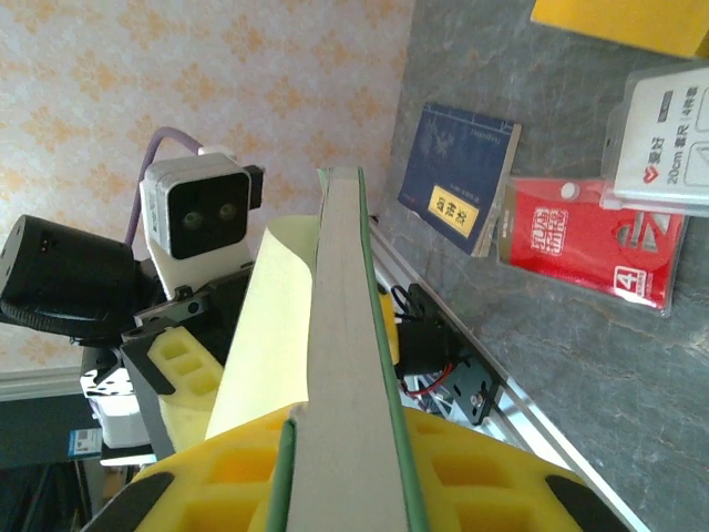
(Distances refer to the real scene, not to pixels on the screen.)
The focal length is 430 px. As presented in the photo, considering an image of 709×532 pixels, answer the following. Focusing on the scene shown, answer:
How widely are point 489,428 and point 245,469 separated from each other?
0.42 m

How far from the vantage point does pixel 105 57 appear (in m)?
0.55

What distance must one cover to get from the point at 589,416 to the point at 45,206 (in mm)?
701

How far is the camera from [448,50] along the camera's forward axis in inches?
19.76

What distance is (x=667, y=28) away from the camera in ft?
0.83

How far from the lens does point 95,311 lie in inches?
9.85

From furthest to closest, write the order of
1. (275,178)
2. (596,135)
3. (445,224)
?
(275,178)
(445,224)
(596,135)

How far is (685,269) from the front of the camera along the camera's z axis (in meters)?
0.26

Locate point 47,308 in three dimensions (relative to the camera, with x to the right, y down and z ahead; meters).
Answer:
(-0.172, 0.025, 0.236)

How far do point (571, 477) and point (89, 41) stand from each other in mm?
674

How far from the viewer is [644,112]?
0.902 feet

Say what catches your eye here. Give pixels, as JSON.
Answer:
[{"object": "page block", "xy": [350, 367]}]

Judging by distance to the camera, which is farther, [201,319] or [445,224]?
[445,224]

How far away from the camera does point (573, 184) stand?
324 millimetres

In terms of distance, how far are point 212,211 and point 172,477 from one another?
0.16 metres

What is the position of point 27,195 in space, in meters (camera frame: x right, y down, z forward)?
(-0.456, -0.092, 0.589)

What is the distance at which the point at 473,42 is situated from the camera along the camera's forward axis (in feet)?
1.49

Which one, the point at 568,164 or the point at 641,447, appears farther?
the point at 568,164
